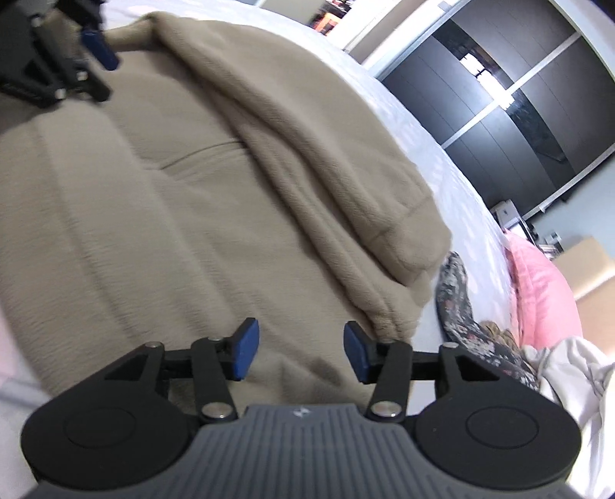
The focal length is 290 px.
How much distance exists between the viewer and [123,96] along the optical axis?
193 mm

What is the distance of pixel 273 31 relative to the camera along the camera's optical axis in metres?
0.688

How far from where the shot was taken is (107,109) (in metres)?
0.176

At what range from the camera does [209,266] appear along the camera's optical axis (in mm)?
179

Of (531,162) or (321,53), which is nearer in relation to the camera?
(321,53)

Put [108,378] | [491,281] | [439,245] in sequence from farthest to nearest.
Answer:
[491,281], [439,245], [108,378]

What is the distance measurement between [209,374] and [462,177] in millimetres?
1454

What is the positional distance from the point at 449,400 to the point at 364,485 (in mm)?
32

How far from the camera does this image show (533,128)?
60.59 inches

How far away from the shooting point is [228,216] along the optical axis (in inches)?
8.28

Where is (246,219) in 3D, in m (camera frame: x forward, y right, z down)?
(0.220, -0.045, -0.031)

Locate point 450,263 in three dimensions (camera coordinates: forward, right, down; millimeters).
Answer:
(431, 240, 7)

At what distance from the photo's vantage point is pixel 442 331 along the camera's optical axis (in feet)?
1.149

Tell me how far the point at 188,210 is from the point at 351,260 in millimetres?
139

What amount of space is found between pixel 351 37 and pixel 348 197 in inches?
143.99

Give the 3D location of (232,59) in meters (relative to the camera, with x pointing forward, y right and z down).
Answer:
(0.261, -0.081, -0.225)

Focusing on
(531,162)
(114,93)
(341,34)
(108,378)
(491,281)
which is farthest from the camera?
(341,34)

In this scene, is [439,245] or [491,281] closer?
[439,245]

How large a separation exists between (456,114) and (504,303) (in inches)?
72.89

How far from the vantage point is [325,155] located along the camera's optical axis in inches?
10.00

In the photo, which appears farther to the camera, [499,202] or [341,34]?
[341,34]

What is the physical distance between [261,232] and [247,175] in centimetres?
5.8

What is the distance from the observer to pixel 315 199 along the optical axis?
0.252 metres
